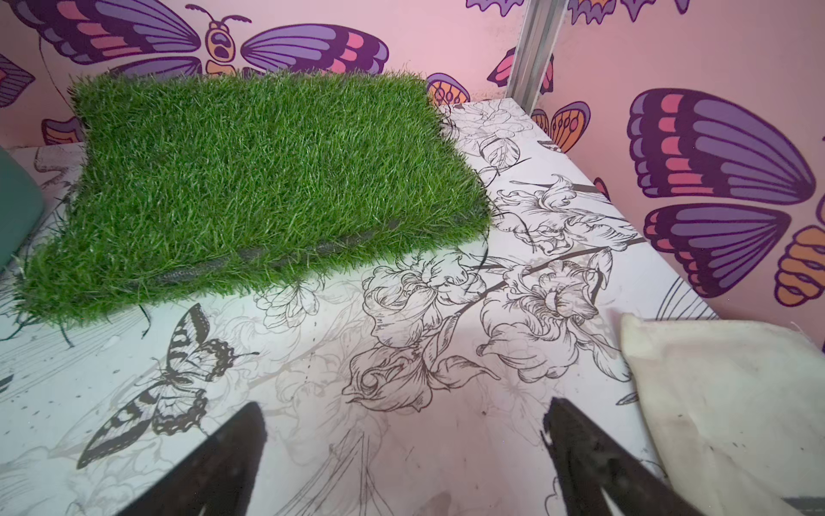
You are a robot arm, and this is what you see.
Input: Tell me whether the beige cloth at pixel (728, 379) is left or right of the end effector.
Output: I'd say right.
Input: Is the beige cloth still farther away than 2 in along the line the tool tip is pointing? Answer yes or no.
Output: yes
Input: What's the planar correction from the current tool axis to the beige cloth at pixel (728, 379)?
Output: Move the gripper 7.6 in right and 2.0 in down.
